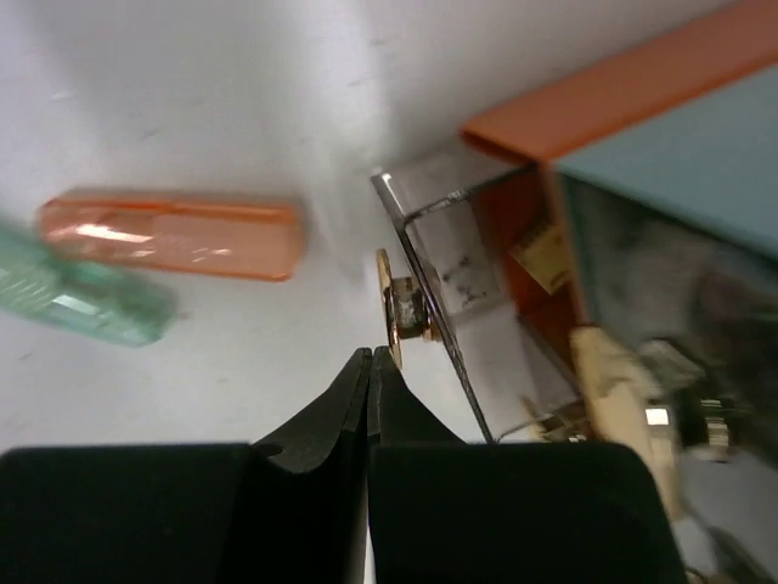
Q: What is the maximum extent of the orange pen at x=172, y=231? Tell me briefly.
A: At full length, the orange pen at x=172, y=231 measures close to 8.8cm.
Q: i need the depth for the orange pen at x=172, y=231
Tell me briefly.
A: The orange pen at x=172, y=231 sits 16.1cm from the camera.
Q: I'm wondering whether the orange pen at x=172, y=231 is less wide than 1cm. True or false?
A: false
